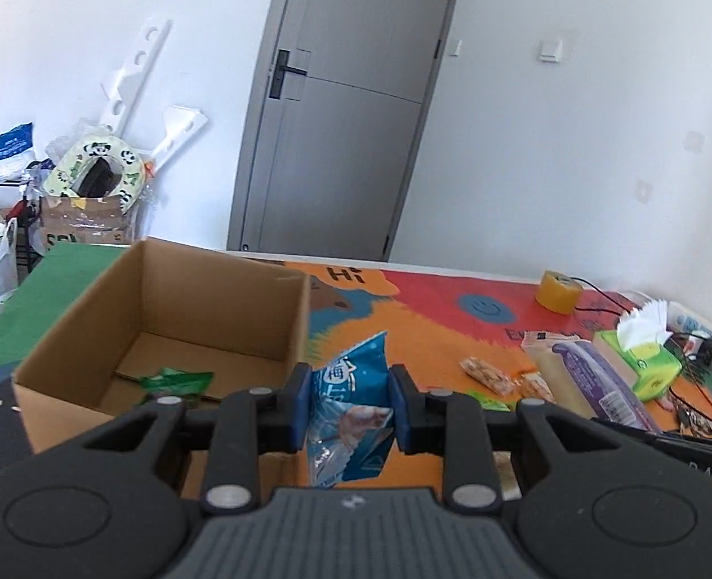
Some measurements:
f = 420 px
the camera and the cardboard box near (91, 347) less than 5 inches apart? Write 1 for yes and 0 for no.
0
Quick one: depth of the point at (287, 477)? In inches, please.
6.9 inches
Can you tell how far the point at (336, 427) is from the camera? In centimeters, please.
12.8 centimeters
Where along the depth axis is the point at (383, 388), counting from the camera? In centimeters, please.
13.7 centimeters
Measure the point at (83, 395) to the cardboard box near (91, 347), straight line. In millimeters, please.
35 millimeters
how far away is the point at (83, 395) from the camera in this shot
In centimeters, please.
24.2 centimeters
